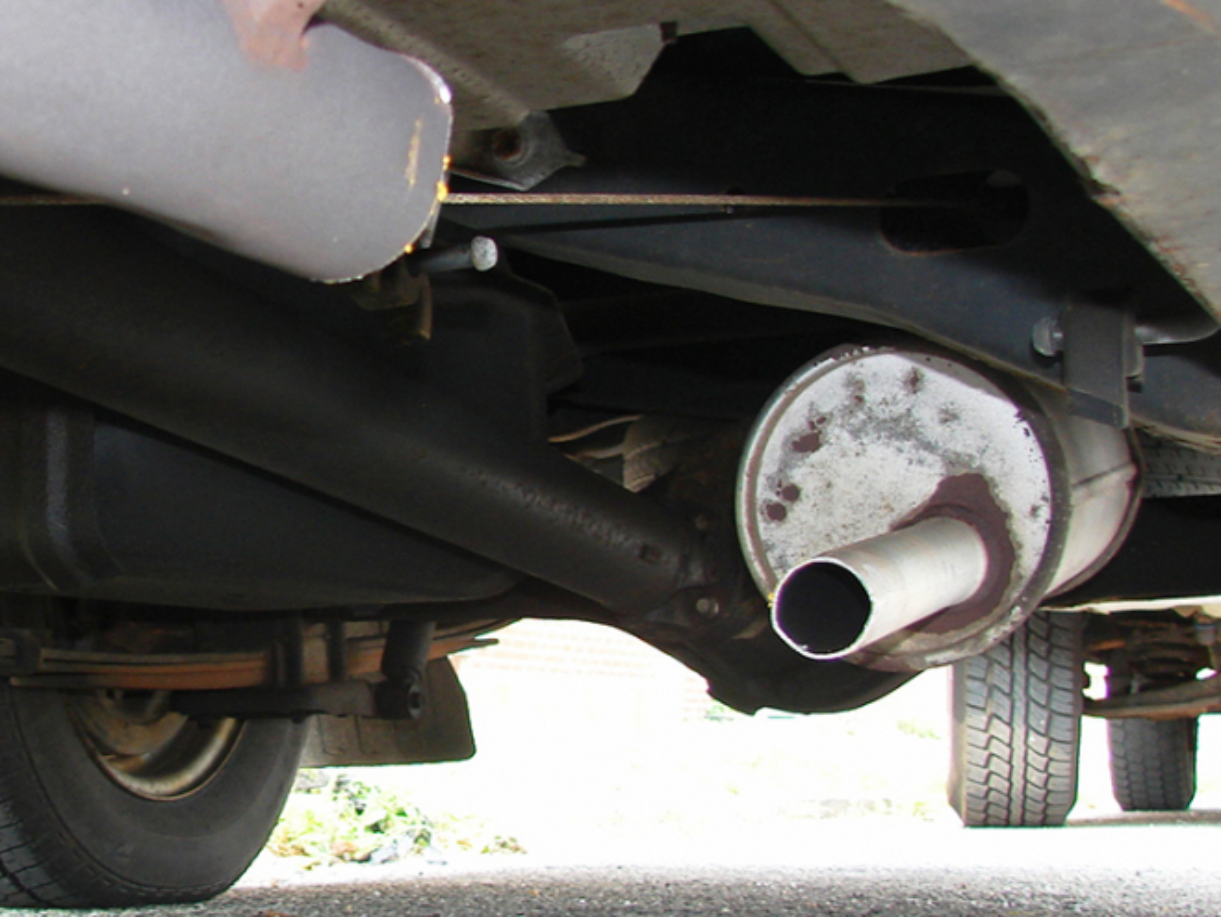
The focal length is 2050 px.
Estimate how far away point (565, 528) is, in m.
1.56
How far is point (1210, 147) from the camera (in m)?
1.10
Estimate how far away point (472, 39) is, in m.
1.10
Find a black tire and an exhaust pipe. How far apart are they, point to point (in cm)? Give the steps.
Black tire: at (1019, 726), depth ≈ 301.0 cm
Exhaust pipe: at (923, 507), depth ≈ 149.8 cm
Offset across the image ≈ 60.5 cm
Depth offset = 301.0 − 149.8 = 151.2 cm
Straight-line distance = √(offset across the image² + depth offset²) = √(60.5² + 151.2²) = 162.9 cm
